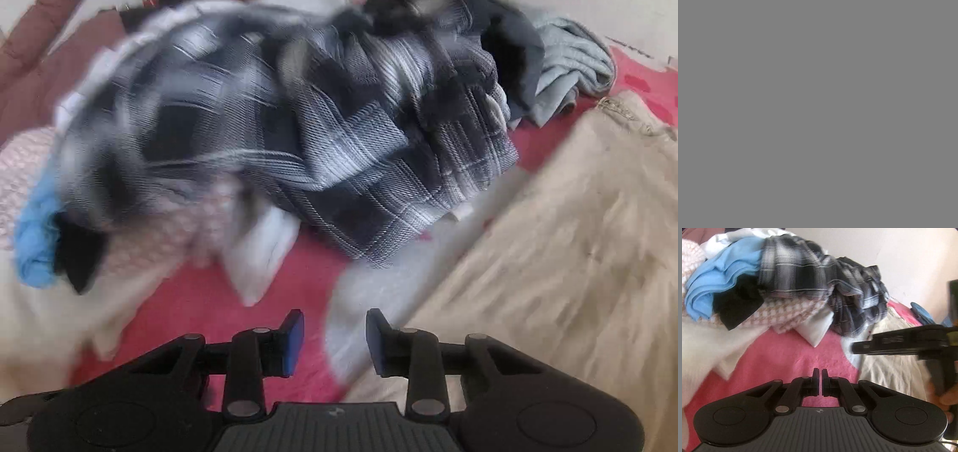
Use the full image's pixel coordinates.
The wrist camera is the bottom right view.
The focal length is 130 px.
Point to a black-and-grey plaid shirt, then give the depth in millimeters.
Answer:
(812, 279), 139 millimeters

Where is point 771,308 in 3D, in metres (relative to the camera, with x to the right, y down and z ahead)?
(-0.062, -0.043, 0.151)

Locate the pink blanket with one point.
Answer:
(785, 362)

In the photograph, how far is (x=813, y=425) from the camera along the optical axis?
0.162 ft

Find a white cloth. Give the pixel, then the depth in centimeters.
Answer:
(818, 330), 20.9 centimeters

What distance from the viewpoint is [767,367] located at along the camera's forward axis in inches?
6.39

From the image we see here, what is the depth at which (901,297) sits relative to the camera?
3.946 feet

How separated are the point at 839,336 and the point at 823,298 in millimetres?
100

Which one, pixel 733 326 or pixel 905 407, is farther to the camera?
pixel 733 326

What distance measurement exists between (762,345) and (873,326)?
26.0cm

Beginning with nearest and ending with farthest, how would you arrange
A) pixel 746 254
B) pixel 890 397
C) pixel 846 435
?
pixel 846 435
pixel 890 397
pixel 746 254

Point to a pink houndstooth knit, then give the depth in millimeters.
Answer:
(785, 314), 168 millimeters

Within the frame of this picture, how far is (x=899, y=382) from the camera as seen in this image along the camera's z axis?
210 mm

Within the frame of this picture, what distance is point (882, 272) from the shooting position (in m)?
1.116

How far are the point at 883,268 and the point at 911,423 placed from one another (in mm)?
1468

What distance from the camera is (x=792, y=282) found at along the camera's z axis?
0.131 meters

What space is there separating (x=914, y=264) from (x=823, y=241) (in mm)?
1015

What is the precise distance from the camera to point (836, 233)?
3.294 feet

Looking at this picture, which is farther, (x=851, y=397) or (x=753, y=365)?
(x=753, y=365)

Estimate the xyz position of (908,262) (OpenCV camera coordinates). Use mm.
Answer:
(925, -842, 922)

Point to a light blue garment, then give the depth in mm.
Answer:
(721,279), 89 mm

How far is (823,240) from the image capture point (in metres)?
1.094
